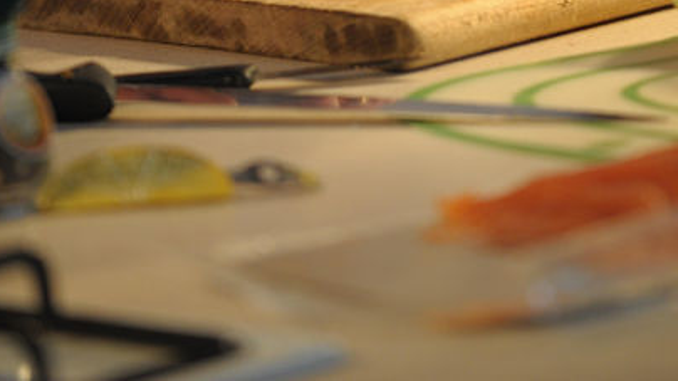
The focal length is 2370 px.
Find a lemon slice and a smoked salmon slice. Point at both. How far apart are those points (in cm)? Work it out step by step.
Lemon slice: at (135, 180), depth ≈ 94.2 cm
Smoked salmon slice: at (645, 183), depth ≈ 86.9 cm
Difference in the image plane ≈ 19.5 cm
Depth difference = 94.2 - 86.9 = 7.3 cm
Total distance = sqrt(difference in the image plane^2 + depth difference^2) = sqrt(19.5^2 + 7.3^2) = 20.8 cm
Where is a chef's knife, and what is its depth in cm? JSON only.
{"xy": [183, 89], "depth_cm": 110.1}
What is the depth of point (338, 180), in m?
0.97
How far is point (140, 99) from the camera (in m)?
1.09
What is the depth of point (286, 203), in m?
0.94
